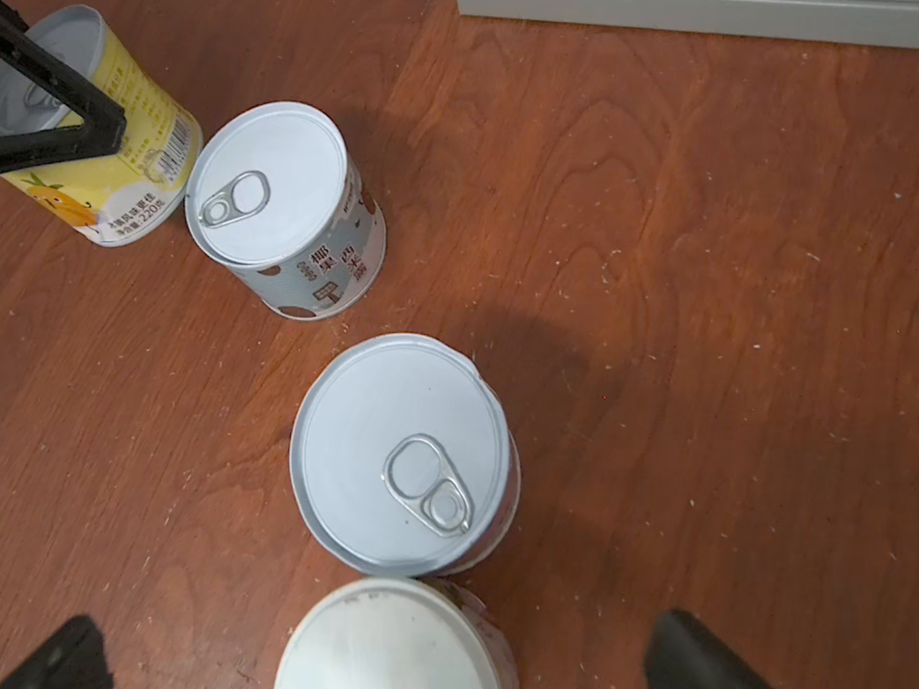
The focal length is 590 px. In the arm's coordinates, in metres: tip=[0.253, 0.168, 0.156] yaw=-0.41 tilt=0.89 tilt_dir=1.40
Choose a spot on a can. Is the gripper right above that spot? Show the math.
Can: at (283, 212)
Where the gripper would land: (449, 612)
Error right in the image ≈ -0.064 m
Error up in the image ≈ 0.139 m
Image right, in the arm's axes = (cos(yaw), sin(yaw)) = (cos(-0.41), sin(-0.41)) = (0.917, -0.399)
Image up, in the arm's axes = (-sin(yaw), cos(yaw)) = (0.399, 0.917)
Move = error right · image right + error up · image up = -0.064 · (0.917, -0.399) + 0.139 · (0.399, 0.917) = (-0.003, 0.153) m
New position = tip + move = (0.253, 0.168) + (-0.003, 0.153) = (0.250, 0.321) m
Length of the move = √((-0.003)² + 0.153²) = 0.153 m
Lined up (within 0.02 m)? 0.153 ≥ 0.02, so no
